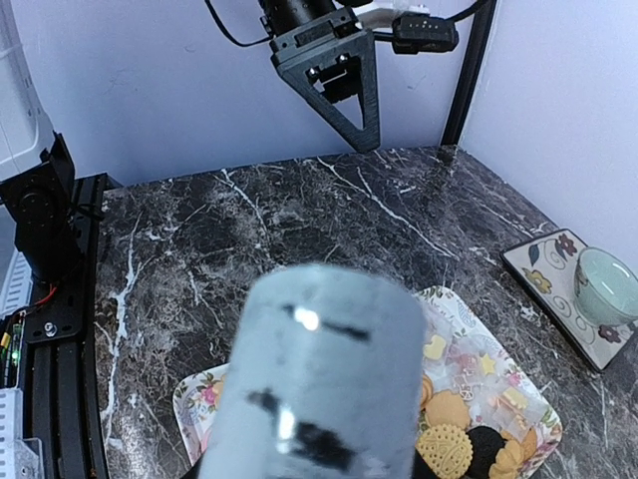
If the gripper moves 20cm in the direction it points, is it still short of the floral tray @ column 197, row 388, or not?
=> no
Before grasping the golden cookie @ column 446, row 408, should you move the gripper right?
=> yes
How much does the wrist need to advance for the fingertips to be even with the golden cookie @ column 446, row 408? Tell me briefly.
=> Estimated 9.6cm.
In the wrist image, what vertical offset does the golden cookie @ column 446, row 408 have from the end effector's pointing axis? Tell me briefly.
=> Just 13.9cm down.
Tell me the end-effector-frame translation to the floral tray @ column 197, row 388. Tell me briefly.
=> Shift 9.1cm to the left, 12.7cm down and 11.0cm forward.
